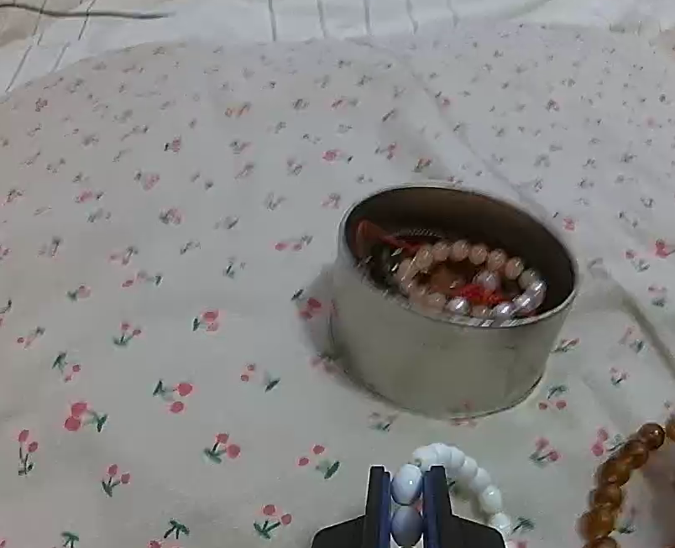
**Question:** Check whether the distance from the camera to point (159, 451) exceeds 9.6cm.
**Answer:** Yes

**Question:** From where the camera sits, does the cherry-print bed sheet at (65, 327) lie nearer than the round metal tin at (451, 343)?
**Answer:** No

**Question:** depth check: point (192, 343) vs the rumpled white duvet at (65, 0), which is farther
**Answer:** The rumpled white duvet at (65, 0)

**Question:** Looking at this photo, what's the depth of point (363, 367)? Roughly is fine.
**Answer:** 20cm

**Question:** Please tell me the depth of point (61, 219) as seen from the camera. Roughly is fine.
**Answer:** 26cm

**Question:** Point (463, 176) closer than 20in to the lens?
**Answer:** Yes

